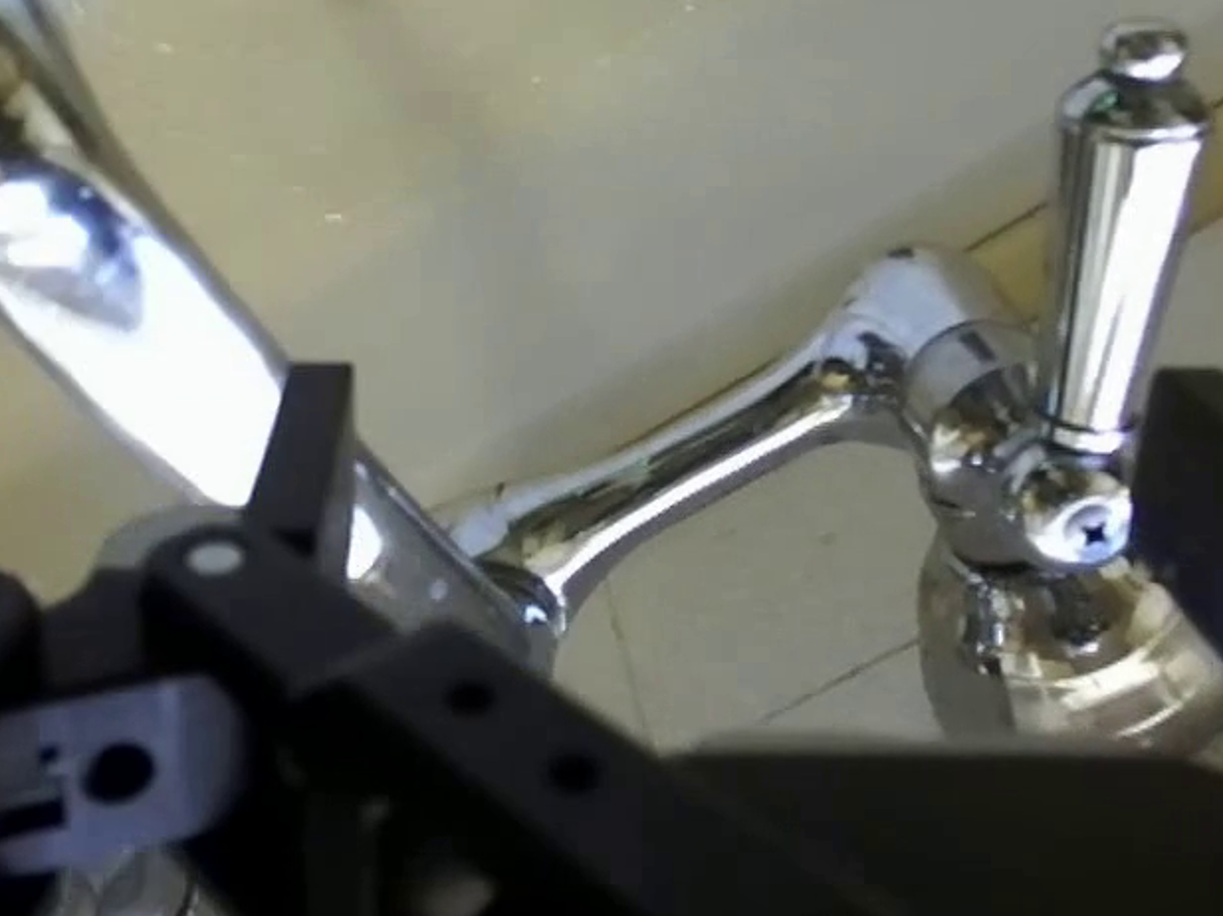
[request] At a constant speed, which of the chrome handle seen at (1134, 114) or the faucet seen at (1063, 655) would the camera reach sooner if heading straight for it?
(1) the chrome handle
(2) the faucet
[reply] (1)
[request] Which direction should the chrome handle be pushed, toward the camera or away from the camera, so it ends up the same distance from the lens as the faucet?
(1) toward the camera
(2) away from the camera
[reply] (2)
[request] A graduated filter darkens the photo progressively toward its top edge. Which of the chrome handle or the faucet gets darkened more?
(1) the chrome handle
(2) the faucet
[reply] (1)
